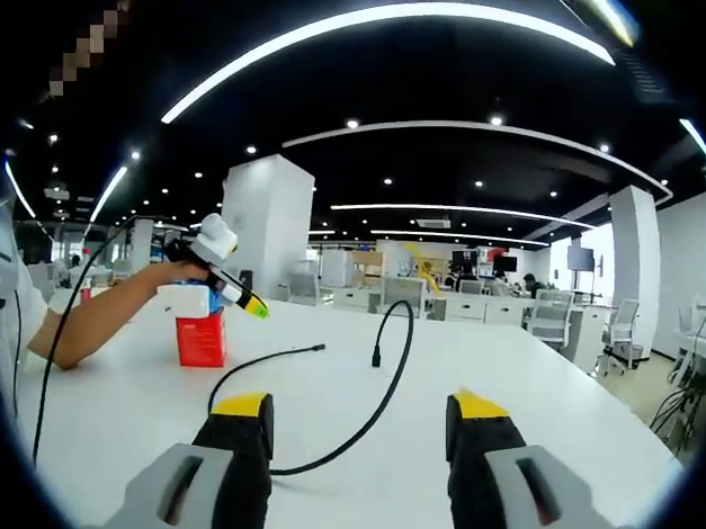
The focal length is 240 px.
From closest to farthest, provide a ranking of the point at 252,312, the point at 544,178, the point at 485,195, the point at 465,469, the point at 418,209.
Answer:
the point at 465,469, the point at 252,312, the point at 544,178, the point at 485,195, the point at 418,209

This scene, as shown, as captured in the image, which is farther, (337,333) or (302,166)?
(302,166)

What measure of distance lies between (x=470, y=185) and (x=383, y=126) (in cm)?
224.9

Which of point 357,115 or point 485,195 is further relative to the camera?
point 485,195

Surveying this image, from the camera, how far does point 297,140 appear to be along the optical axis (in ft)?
9.74

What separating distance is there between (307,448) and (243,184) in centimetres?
355.6

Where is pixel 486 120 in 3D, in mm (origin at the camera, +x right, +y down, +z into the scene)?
(1558, -1733, 2112)

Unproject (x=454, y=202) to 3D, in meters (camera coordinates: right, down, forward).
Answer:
(2.209, -1.400, 4.777)

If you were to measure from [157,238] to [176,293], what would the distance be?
7.31 m

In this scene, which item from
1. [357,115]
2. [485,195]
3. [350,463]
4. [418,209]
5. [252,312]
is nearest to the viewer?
[350,463]

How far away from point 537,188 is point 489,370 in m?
4.61

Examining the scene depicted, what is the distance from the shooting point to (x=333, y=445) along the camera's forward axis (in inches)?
7.70

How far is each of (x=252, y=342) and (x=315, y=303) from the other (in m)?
2.10

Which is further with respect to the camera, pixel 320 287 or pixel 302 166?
pixel 302 166

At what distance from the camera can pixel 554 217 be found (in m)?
3.93

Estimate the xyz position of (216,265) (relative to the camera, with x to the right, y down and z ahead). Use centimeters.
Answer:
(-23.1, -0.2, 35.7)

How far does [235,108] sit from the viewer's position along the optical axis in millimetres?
2191

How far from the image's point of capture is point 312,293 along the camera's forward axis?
8.479ft

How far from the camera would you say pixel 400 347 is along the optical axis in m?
0.57

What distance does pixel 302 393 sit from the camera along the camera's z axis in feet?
1.00

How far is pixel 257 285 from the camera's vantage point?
2.69 meters

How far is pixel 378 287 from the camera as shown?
2.76 metres

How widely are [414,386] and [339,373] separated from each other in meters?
0.14
